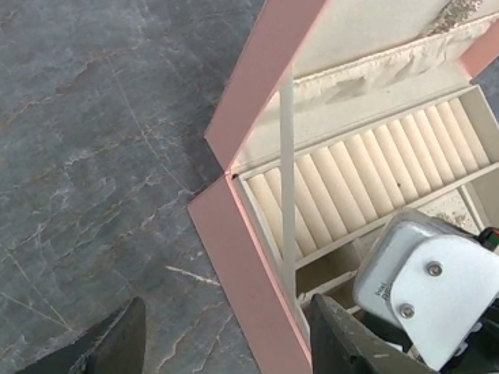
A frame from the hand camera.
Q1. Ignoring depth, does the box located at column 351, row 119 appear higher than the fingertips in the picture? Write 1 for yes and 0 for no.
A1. 1

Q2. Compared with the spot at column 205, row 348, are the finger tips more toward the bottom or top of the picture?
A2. top

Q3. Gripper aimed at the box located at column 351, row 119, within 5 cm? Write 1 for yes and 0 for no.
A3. 0

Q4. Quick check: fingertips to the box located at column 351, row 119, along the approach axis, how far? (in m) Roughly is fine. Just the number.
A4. 0.21

